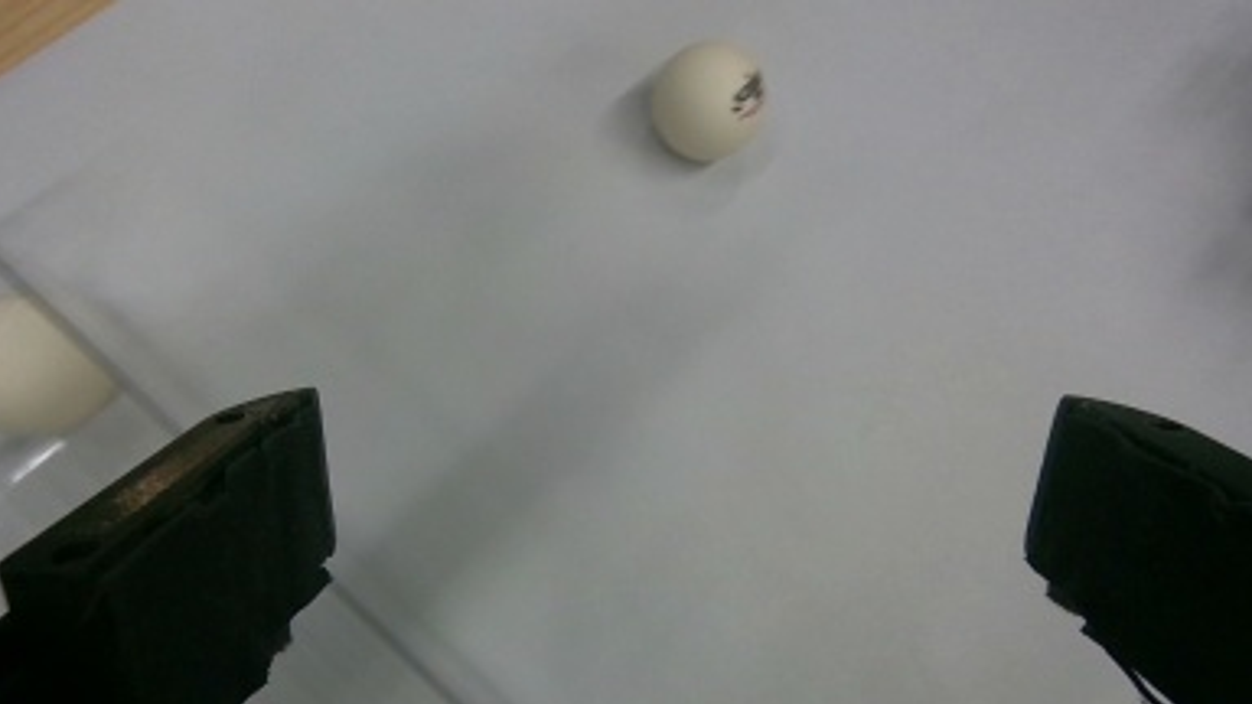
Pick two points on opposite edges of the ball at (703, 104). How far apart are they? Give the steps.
Physical size ≈ 3.9 cm
Endpoints: (650, 104), (764, 104)
Apparent size = 764 - 650 = 114 px
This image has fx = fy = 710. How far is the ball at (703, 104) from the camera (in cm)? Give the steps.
Distance = focal length * physical size / apparent size = 710 * 3.9 / 114 = 24.3 cm
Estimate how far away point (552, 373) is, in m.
0.244
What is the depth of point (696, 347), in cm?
25.4
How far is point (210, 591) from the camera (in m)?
0.067
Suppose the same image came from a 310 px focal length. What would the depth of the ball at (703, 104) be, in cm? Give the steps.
Distance = focal length * physical size / apparent size = 310 * 3.9 / 114 = 10.6 cm
